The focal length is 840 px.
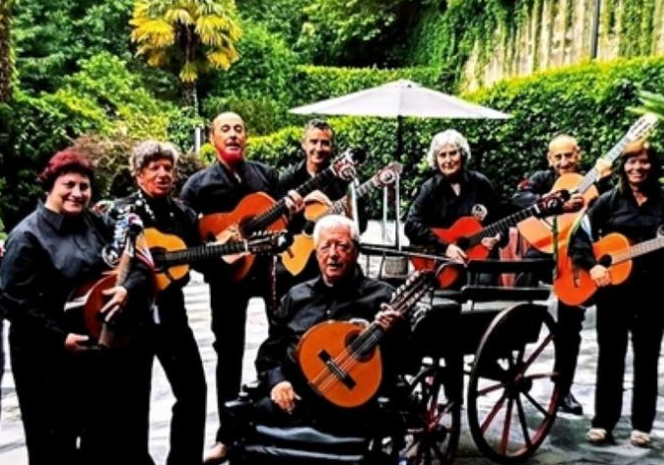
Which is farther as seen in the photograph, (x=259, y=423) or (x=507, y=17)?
(x=507, y=17)

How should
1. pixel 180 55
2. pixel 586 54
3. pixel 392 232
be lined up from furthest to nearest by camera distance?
1. pixel 180 55
2. pixel 586 54
3. pixel 392 232

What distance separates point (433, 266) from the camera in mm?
4705

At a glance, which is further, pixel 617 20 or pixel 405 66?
pixel 405 66

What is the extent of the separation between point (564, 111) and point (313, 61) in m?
21.6

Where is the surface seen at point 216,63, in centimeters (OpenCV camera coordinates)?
(-369, -542, 2665)

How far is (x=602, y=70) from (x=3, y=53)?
14.3 metres

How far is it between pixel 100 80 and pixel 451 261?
78.0 ft

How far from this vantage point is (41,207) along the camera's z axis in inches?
143

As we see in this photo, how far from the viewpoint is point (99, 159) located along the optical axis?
56.1 ft

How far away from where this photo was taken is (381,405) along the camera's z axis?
126 inches

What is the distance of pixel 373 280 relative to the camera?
3700mm

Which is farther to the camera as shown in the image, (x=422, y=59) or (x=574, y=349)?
(x=422, y=59)

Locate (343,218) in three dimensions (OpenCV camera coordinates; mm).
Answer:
(50, -60, 3534)

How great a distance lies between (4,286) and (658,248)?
322cm

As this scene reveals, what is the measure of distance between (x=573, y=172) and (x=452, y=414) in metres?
2.00

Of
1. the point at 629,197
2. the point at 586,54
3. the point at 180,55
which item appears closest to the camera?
the point at 629,197

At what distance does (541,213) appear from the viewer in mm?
4956

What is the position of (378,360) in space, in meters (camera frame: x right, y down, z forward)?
(0.18, 0.50, 3.33)

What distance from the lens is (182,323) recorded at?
14.0 ft

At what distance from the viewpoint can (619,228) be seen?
4742 mm

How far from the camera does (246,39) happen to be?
30.6 meters

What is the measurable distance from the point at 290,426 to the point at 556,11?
713 inches
